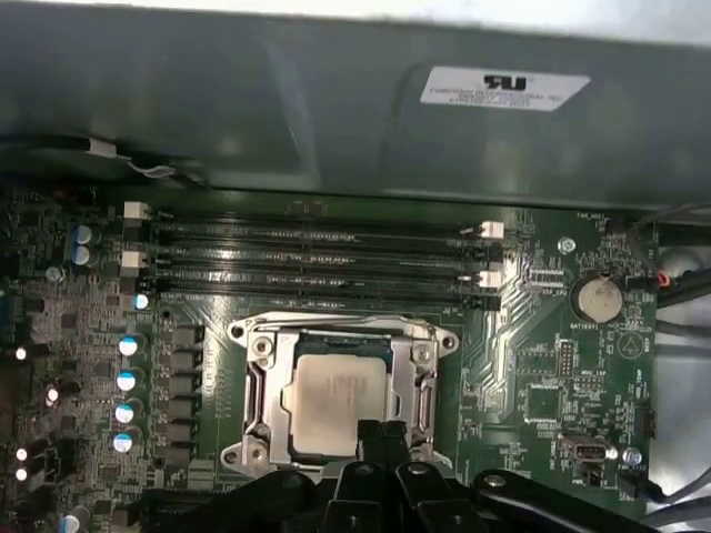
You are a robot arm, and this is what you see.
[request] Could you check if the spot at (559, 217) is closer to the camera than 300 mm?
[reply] Yes.
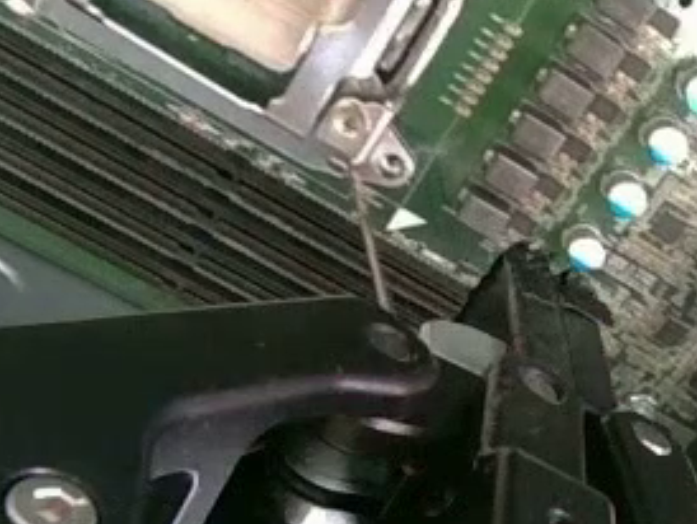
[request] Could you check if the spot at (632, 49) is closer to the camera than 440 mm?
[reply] Yes.
